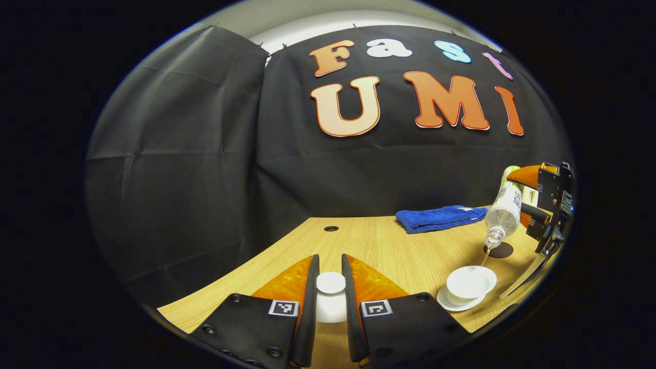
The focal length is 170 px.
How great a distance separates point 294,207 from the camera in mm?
824

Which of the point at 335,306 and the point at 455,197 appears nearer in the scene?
the point at 335,306

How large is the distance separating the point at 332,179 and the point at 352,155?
0.153 metres

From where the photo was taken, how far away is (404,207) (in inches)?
25.88

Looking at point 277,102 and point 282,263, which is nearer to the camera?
point 282,263

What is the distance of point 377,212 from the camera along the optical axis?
70.1cm

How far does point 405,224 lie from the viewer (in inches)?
21.12

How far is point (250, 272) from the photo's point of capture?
0.960 ft

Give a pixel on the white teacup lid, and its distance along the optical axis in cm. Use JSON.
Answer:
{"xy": [331, 283], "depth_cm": 10.0}

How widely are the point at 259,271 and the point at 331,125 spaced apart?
2.264ft

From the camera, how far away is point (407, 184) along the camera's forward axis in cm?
63.4

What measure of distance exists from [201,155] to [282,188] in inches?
17.68

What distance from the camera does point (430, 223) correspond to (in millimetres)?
476

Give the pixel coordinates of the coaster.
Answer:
[500,250]

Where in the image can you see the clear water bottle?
(505, 207)

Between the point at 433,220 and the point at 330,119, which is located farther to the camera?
the point at 330,119

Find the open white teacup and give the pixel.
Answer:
(471, 283)

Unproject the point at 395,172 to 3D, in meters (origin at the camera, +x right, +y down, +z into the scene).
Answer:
(0.281, -0.063, 0.640)

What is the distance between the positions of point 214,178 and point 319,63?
859mm

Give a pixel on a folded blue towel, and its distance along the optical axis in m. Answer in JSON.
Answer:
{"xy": [441, 218], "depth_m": 0.492}

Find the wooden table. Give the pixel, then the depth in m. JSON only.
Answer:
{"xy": [390, 246], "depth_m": 0.432}

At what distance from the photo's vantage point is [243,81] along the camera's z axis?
0.634 meters

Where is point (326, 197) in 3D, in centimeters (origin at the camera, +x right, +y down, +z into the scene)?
(-0.5, 6.0, 76.3)
